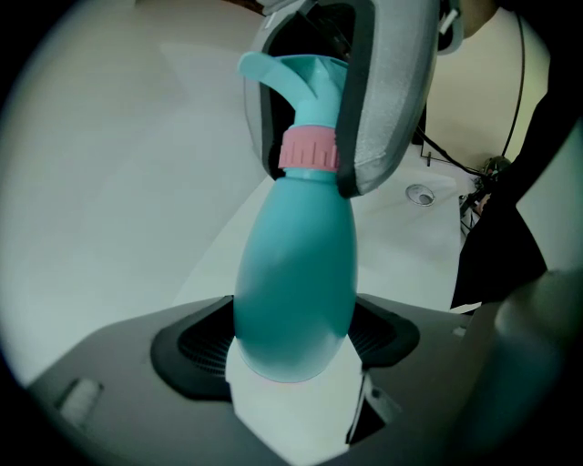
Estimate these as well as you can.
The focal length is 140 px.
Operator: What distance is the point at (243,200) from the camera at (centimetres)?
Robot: Roughly 117.2 centimetres.
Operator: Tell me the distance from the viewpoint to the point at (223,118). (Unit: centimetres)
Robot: Roughly 81.0 centimetres.
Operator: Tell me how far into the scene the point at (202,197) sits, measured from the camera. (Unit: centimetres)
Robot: Roughly 91.4 centimetres.
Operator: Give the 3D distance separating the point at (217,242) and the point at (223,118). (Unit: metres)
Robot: Roughly 1.008 metres.
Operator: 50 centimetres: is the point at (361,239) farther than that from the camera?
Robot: No.
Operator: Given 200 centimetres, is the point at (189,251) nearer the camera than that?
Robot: Yes.
